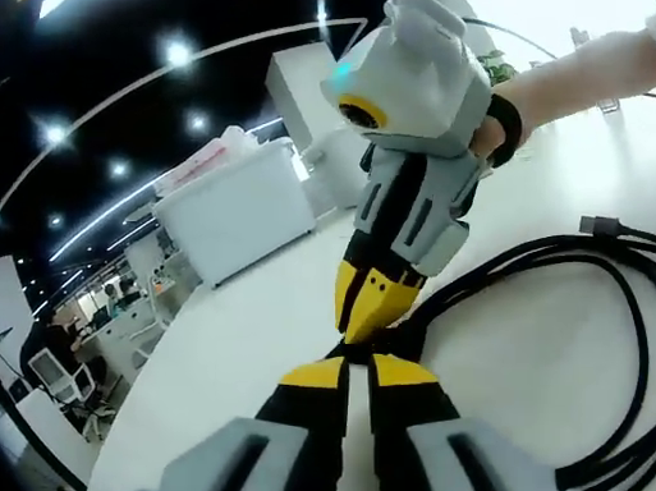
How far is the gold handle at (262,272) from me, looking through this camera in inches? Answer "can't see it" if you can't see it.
can't see it
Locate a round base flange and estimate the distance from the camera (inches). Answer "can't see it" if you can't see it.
can't see it
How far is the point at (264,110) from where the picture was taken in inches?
174
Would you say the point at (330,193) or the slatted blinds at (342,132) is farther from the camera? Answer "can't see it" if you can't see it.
can't see it
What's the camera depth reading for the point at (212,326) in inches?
15
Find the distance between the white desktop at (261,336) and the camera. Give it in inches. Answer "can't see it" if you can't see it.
11
